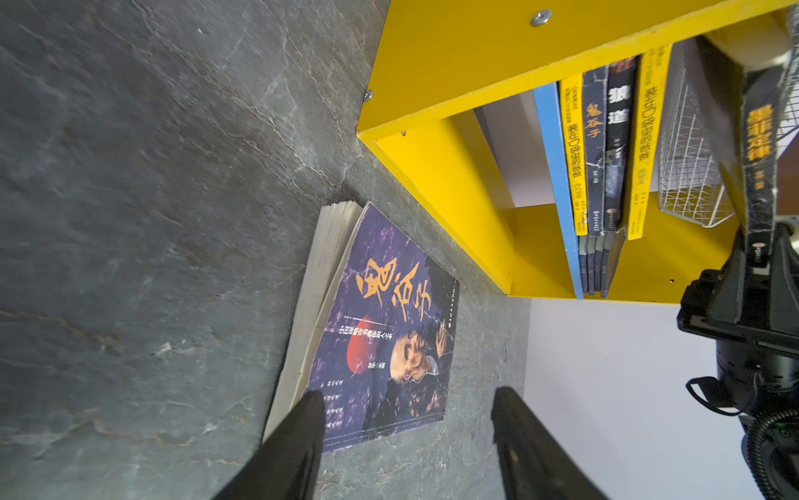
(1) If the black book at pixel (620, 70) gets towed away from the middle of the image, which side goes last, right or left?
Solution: Left
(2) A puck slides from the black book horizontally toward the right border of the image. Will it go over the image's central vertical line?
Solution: No
